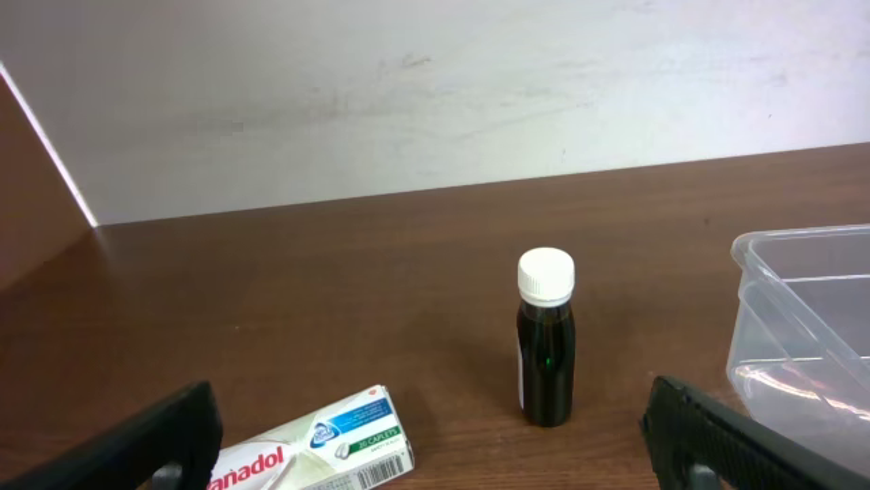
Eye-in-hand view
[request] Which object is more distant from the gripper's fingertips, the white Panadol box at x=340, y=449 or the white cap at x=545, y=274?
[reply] the white Panadol box
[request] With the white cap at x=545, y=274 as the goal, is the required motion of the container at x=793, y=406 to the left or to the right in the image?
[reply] left
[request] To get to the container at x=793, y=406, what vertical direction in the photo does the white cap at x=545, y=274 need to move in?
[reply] down
